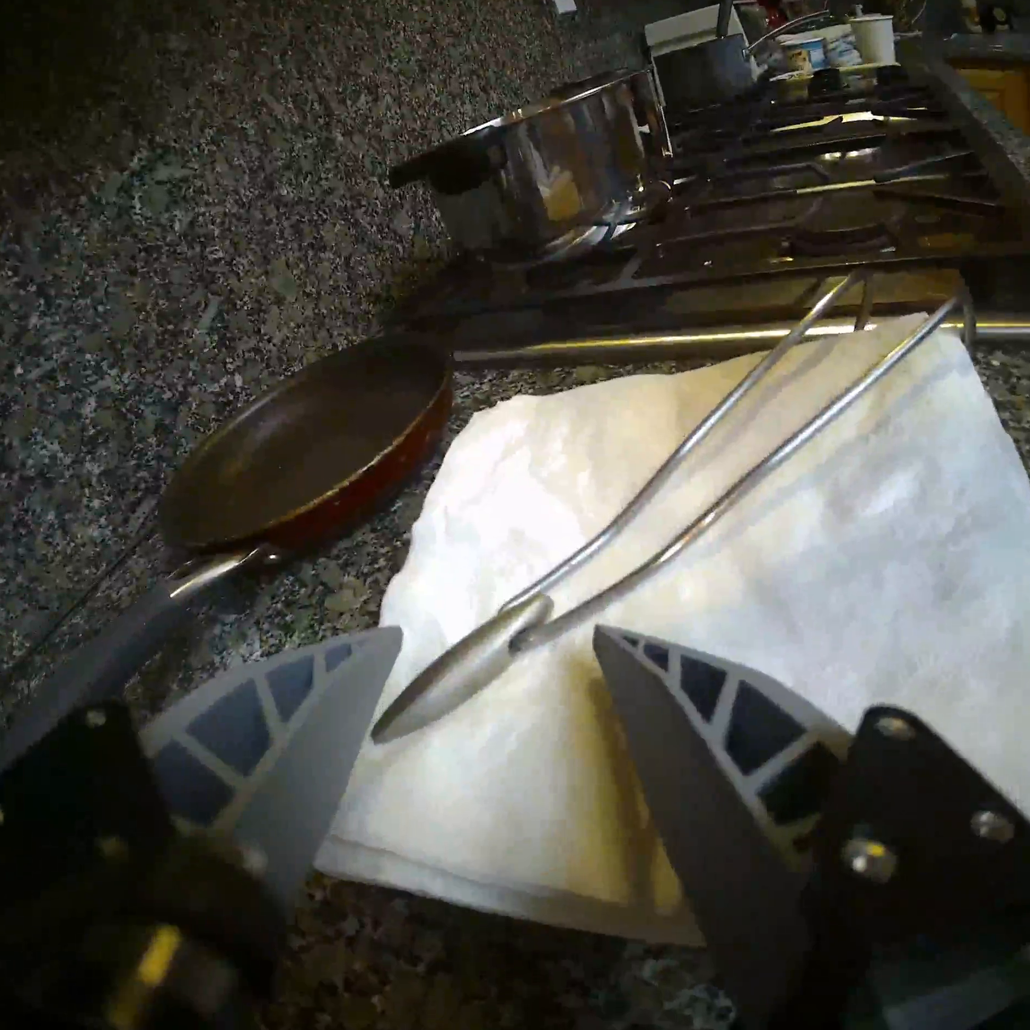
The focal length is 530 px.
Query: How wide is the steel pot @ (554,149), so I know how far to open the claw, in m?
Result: 0.102 m or so.
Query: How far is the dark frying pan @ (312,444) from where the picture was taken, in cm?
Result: Estimated at 36.5 cm.
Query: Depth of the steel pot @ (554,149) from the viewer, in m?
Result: The depth is 0.334 m.
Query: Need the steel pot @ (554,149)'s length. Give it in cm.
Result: It measures roughly 17.9 cm.
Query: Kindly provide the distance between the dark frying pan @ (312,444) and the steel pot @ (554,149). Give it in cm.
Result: Looks like 25.7 cm.
